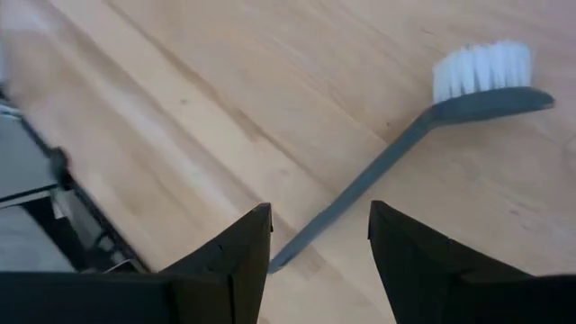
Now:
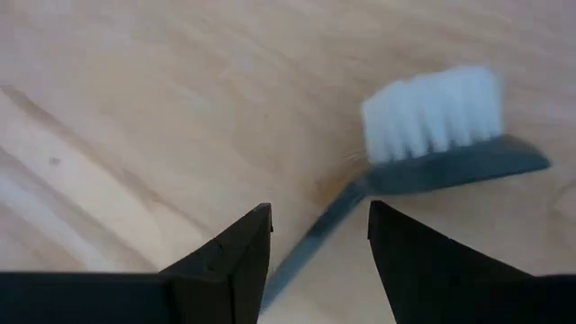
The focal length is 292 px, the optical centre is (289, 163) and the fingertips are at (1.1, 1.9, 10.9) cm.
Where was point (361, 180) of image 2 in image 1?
[426, 115]
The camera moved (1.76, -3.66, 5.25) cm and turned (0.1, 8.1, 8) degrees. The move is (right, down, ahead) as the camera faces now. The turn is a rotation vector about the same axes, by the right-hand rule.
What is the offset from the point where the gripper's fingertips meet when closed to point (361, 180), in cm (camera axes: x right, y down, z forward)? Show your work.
Match in image 1: (426, 115)
Lens distortion: small
Without the rotation = (426, 115) rotated by (-0.1, -8.1, -8) degrees = (371, 103)
Parallax in y = 103 - 180 = -77 px
Pixels from centre = 103 - 163 = -60 px
Depth = (focal length * move down - pixels from centre * move ahead) / parallax = (292 * (-3.66) - (-60) * 5.25) / (-77) = (-1068.72 - (-315)) / (-77) = -753.72 / (-77) = 9.8 cm
Right of the camera = (x - centre x) * depth / focal length = (361 - 289) * 9.8 / 292 = 2.4 cm
Down from the camera = (y - centre y) * depth / focal length = (180 - 163) * 9.8 / 292 = 0.6 cm
Offset = (right, down, depth) - fingertips = (2.4, 0.6, 9.8) - (1.1, 1.9, 10.9) = (1.3, -1.3, -1.1) cm
Between the fingers? maybe
